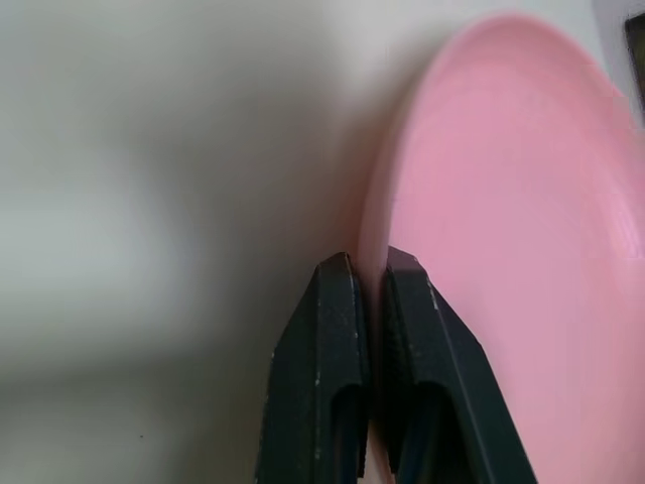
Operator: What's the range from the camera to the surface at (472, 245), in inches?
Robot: 5.0in
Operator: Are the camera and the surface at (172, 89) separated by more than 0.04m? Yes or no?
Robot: yes
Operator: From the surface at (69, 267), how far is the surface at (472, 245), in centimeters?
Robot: 10.9cm
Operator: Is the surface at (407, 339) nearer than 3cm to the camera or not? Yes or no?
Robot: no
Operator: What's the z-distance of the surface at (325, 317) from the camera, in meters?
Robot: 0.067m
